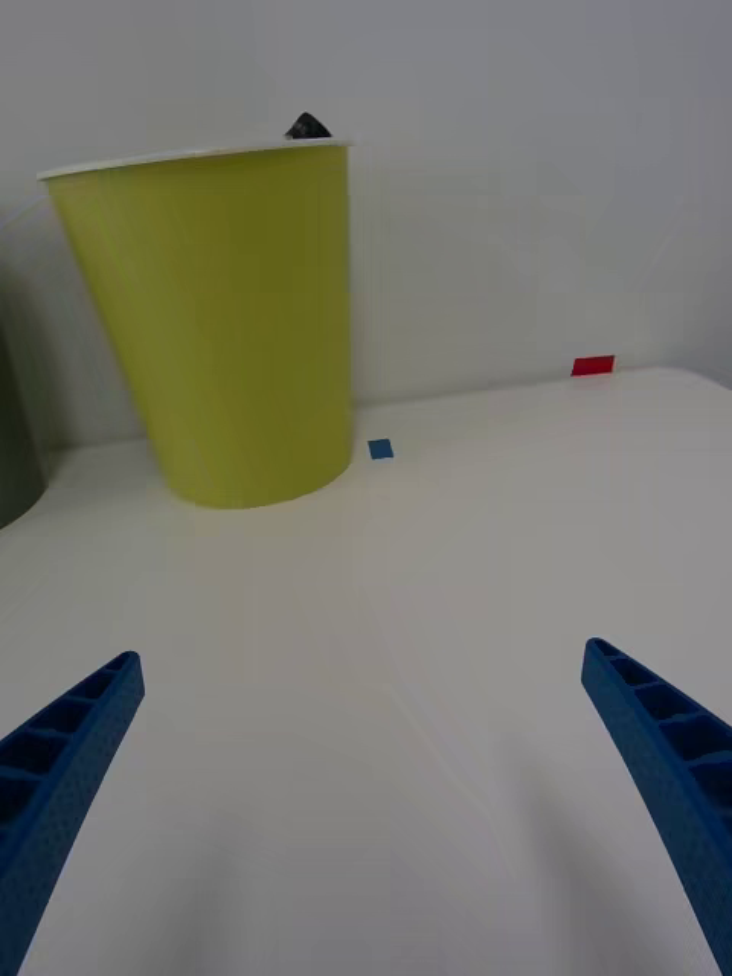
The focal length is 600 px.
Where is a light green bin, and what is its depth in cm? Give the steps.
Position in the image: (231, 327)
Edges: (191, 153), (255, 504)
Span in pixels = √((255 - 191)² + (504 - 153)²) = 357 px
True span ≈ 22.8 cm
Depth = focal length × true span / span in pixels = 600 × 22.8 / 357 = 38.3 cm
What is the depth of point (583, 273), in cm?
56.9
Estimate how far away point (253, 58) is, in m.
0.450
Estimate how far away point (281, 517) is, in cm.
42.5
